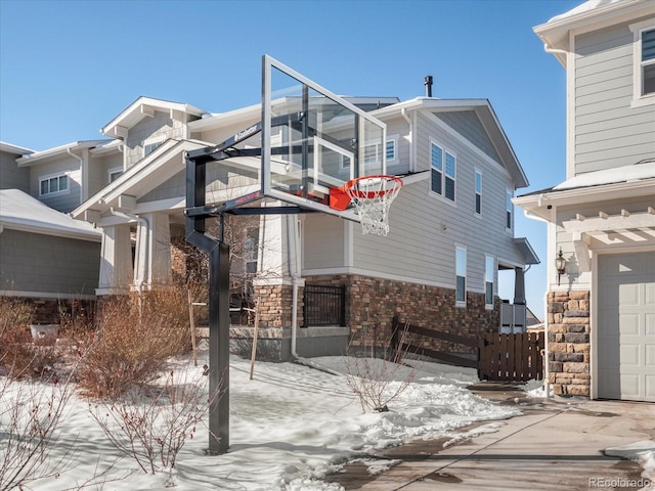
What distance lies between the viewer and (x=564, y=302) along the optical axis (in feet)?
35.4

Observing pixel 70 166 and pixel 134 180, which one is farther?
pixel 70 166

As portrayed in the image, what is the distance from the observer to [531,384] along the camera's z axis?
12688 mm

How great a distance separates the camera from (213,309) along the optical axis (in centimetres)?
704

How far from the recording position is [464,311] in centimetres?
2002

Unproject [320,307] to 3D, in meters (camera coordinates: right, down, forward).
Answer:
(-0.15, 1.43, 14.54)

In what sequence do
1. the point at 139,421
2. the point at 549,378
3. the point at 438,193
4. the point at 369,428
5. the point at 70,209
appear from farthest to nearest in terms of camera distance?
the point at 70,209 > the point at 438,193 > the point at 549,378 > the point at 369,428 > the point at 139,421

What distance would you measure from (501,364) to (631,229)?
15.3ft

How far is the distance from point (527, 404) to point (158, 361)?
5927 mm

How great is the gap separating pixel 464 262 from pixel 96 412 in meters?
14.5

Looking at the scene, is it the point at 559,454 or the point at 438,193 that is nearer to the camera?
the point at 559,454

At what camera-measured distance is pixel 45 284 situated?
19047 millimetres

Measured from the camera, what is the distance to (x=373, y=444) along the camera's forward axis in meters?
7.26

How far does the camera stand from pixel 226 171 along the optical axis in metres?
14.5

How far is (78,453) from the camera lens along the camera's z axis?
6.39 metres

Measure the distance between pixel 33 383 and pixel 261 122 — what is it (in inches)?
194

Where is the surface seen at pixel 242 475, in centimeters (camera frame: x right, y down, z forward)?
(-81, 219, 599)

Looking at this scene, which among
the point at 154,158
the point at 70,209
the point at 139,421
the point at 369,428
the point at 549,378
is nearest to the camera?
the point at 139,421

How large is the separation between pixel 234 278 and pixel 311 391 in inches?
188

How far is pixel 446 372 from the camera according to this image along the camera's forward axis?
15.3 meters

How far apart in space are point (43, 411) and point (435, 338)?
10.3 metres

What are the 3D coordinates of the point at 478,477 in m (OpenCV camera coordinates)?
(1.42, 2.18, 5.91)

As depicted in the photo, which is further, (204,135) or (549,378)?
(204,135)
